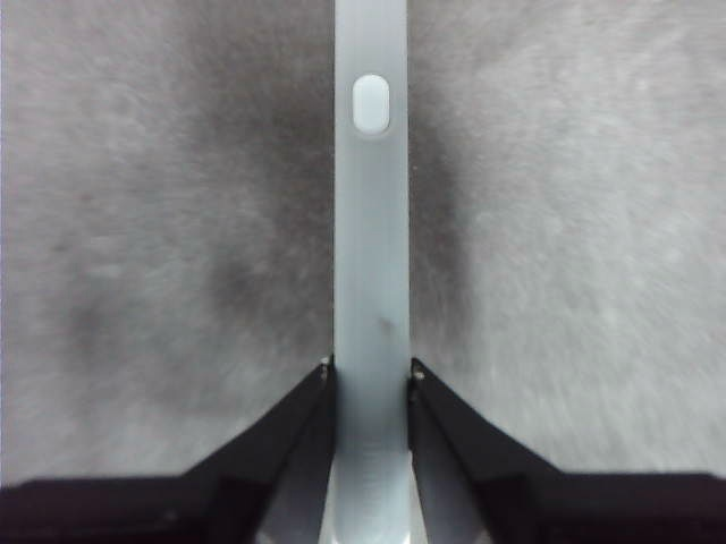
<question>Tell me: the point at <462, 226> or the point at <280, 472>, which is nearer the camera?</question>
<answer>The point at <280, 472>.</answer>
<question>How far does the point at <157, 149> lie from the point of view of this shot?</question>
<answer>About 0.189 m.</answer>
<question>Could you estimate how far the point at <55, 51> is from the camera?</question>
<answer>About 0.190 m.</answer>
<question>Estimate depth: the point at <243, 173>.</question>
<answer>About 0.192 m.</answer>
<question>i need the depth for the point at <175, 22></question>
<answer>About 0.198 m.</answer>
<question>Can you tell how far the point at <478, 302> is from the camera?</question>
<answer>About 0.195 m.</answer>
